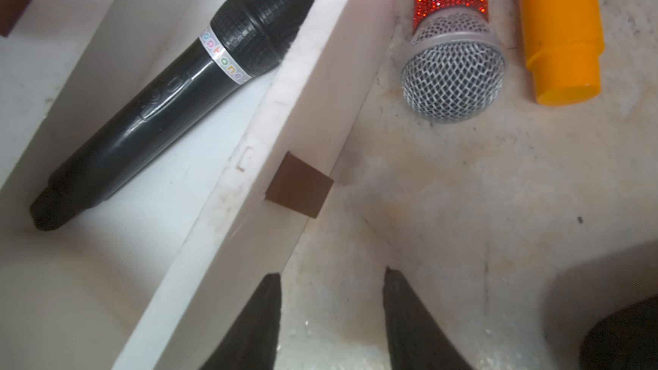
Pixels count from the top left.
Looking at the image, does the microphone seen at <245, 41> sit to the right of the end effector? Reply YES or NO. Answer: NO
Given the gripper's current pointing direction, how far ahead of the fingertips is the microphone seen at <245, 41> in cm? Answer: 10.4 cm
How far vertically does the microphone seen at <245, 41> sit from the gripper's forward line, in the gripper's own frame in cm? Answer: Up: 7.3 cm
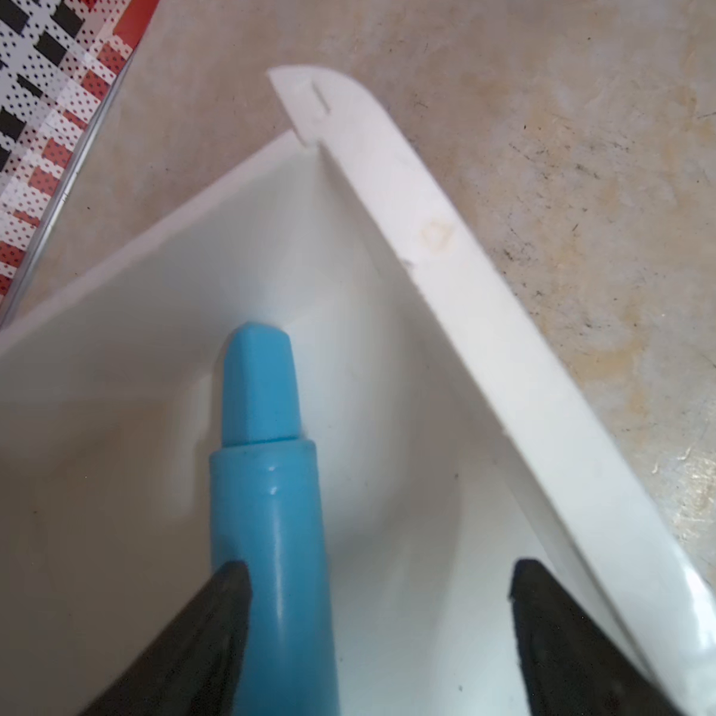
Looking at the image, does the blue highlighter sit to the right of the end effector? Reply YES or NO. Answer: NO
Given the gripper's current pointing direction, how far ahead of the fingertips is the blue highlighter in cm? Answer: 1.4 cm
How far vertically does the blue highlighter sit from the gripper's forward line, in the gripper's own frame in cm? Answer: Up: 0.1 cm
